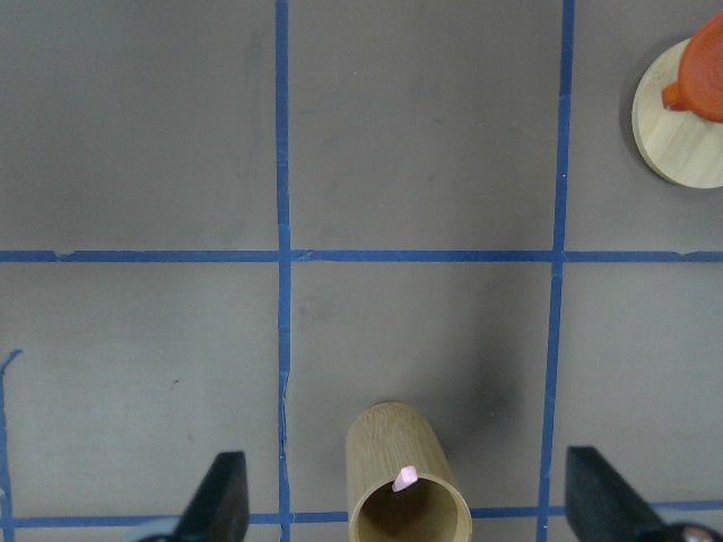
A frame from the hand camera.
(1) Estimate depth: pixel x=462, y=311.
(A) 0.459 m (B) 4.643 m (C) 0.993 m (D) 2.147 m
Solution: A
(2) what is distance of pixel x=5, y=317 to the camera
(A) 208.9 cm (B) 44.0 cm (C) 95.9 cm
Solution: B
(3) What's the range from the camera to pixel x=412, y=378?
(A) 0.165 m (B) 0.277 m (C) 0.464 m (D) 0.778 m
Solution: C
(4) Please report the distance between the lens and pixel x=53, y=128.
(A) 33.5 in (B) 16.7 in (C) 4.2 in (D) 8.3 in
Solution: B
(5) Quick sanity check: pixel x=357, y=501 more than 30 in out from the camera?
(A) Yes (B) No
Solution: B
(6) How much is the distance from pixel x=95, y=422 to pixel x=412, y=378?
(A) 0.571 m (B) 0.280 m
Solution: B
